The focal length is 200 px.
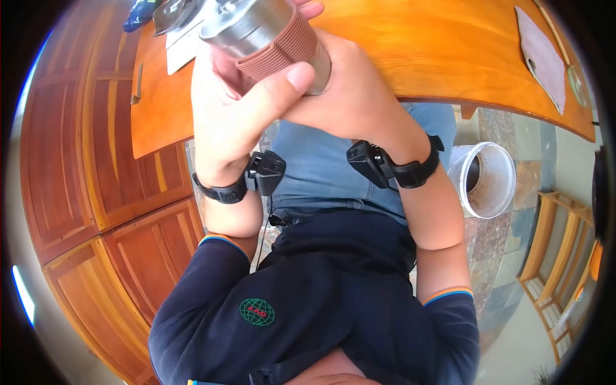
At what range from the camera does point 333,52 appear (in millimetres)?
119

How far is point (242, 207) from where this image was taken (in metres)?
0.24

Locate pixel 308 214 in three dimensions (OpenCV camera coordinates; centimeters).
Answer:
(0.2, 3.9, 40.2)

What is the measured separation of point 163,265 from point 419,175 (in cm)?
121.6

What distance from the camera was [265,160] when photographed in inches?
8.06

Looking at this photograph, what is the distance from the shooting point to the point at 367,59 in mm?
121

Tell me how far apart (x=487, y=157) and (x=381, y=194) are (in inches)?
29.26

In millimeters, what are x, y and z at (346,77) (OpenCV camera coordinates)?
(29, -86, 124)

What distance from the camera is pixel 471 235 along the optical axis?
805mm

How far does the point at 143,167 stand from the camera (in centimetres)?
88.7

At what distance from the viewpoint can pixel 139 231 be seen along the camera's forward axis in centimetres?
81.4

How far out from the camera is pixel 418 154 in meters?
0.16

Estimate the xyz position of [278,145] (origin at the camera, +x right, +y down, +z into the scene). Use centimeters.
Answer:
(-6.7, -11.9, 45.7)

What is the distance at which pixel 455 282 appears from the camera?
19.4 cm
